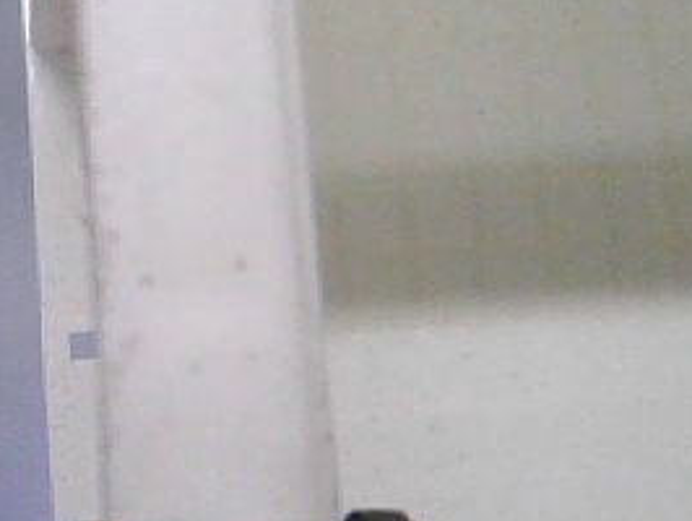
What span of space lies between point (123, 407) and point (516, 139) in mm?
250

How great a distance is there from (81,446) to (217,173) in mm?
249

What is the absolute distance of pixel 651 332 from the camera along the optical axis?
0.33 metres

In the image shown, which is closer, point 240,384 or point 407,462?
point 240,384

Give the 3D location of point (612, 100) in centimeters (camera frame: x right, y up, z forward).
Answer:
(6.7, 4.1, 33.5)

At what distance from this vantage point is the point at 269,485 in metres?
0.09

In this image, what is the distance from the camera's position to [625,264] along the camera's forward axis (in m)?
0.33

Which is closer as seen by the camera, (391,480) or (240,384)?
(240,384)

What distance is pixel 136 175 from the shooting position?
9.1 cm

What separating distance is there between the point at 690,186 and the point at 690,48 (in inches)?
1.45

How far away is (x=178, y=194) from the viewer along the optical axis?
9.1 centimetres

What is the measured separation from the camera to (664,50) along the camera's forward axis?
0.34 m

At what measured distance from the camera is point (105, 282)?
0.292 ft

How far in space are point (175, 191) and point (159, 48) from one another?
11mm

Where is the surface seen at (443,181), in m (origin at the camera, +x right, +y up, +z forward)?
(0.024, 0.019, 0.319)

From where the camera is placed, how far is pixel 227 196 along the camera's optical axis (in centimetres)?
9.2

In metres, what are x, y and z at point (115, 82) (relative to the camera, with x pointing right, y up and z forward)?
(-0.017, 0.013, 0.092)

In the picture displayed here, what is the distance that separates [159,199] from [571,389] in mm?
237

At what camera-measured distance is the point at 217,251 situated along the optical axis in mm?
91
